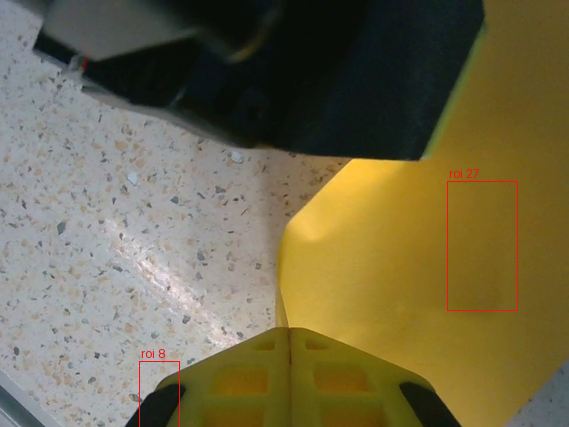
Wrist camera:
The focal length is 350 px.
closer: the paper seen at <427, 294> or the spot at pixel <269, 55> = the spot at pixel <269, 55>
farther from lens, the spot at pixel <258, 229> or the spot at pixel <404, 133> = the spot at pixel <258, 229>
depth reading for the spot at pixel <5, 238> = 14.0 cm
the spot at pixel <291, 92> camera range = 6.2 cm
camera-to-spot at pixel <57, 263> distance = 13.8 cm
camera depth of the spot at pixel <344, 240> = 12.5 cm
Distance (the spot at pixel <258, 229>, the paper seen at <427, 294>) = 6.4 cm
